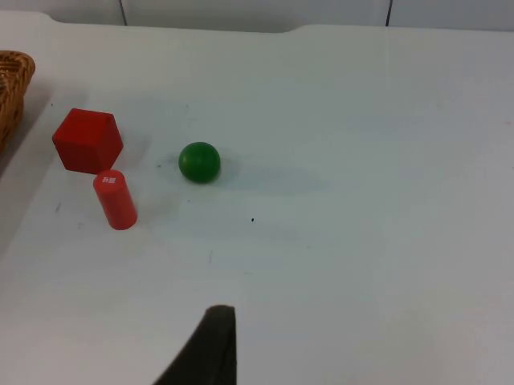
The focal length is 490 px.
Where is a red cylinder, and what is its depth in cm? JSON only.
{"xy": [109, 184], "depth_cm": 45.0}
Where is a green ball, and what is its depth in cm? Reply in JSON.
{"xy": [198, 158], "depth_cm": 50.3}
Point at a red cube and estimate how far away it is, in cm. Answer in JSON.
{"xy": [86, 139], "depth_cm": 50.6}
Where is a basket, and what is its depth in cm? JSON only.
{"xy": [17, 64], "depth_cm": 55.9}
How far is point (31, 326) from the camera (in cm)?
42.7
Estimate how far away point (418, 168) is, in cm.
53.8
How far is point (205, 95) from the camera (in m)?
0.629
